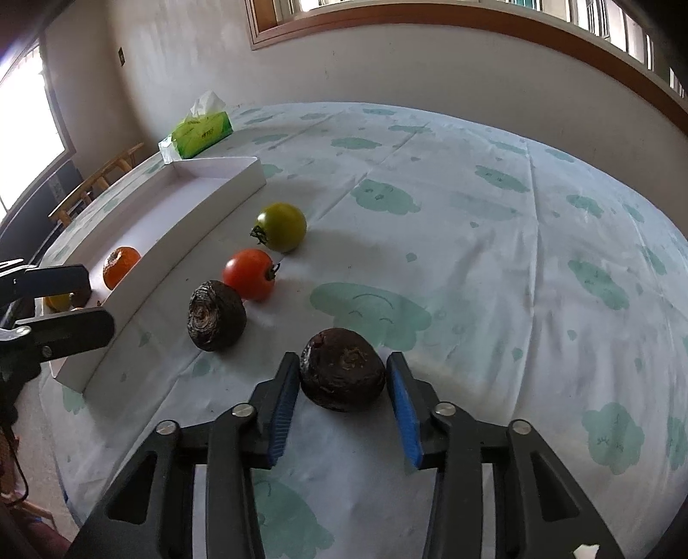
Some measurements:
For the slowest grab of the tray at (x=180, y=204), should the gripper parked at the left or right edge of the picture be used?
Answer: right
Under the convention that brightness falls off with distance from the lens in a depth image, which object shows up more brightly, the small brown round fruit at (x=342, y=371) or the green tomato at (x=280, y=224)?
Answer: the small brown round fruit
